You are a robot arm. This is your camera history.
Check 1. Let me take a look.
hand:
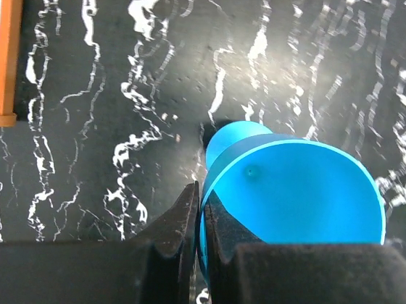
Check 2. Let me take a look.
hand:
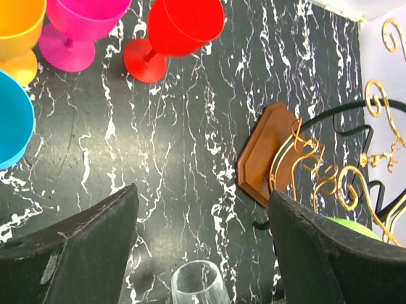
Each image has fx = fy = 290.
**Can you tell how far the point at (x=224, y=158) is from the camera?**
0.542 metres from the camera.

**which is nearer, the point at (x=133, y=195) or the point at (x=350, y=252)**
That's the point at (x=350, y=252).

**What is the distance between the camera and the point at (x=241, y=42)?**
About 0.589 metres from the camera.

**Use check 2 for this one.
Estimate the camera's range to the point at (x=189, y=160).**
0.501 metres, roughly.

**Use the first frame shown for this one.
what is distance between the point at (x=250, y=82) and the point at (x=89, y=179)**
I get 0.213 metres.

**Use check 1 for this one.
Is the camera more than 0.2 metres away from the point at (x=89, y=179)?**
Yes

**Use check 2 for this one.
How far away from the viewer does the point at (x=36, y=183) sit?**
Maybe 0.377 metres.

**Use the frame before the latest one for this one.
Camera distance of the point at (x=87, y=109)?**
Depth: 0.310 metres.

